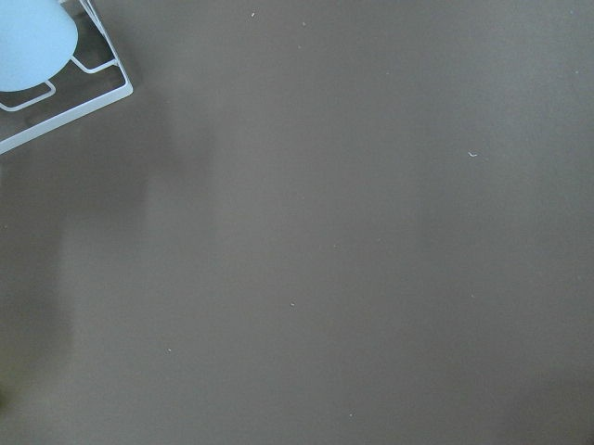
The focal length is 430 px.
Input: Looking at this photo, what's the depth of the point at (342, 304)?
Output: 341 millimeters
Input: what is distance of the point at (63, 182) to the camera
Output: 353 millimeters
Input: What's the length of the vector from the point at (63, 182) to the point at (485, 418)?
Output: 383 millimeters
